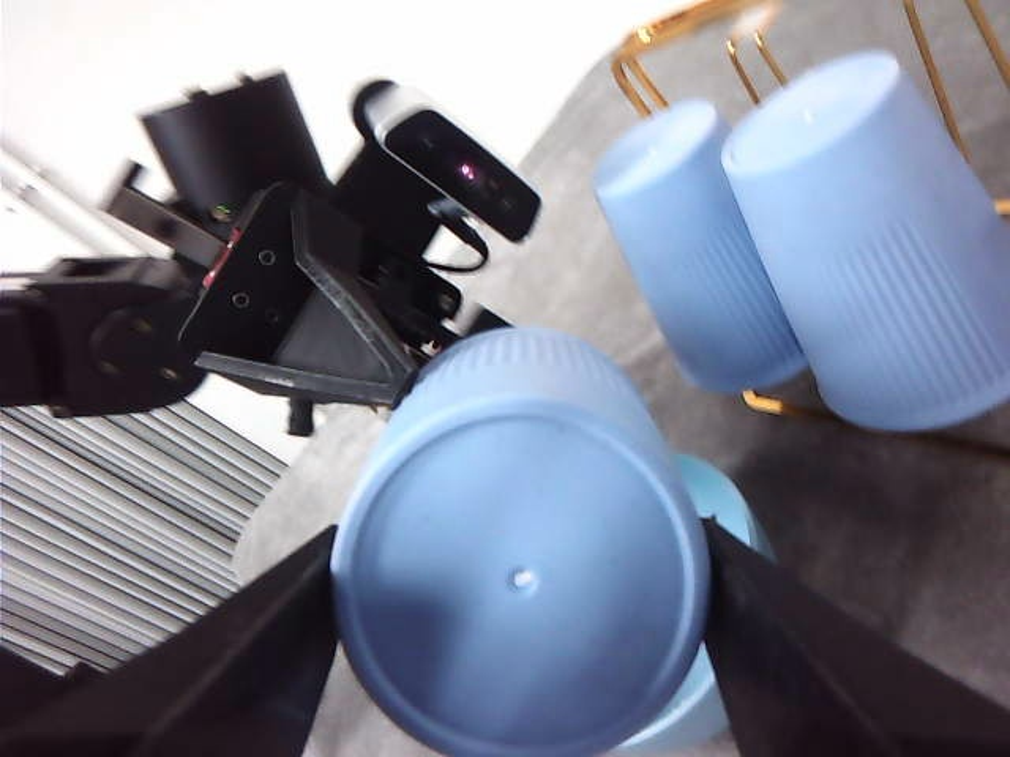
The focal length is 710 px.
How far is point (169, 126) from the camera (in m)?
0.23
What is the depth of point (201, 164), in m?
0.24
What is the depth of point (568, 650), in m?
0.11
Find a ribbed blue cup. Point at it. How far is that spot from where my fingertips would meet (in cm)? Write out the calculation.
Where the fingertips would meet: pixel (523, 547), depth ≈ 12.3 cm
Ribbed blue cup: pixel (665, 196), depth ≈ 26.8 cm
Ahead = object depth - fingertip depth = 26.8 - 12.3 = 14.5 cm
Right of the fingertips ≈ 5.5 cm
Down from the fingertips ≈ -9.8 cm
Straight-line distance = √(ahead² + right² + down²) = √(14.5² + 5.5² + (-9.8)²) = 18.3 cm
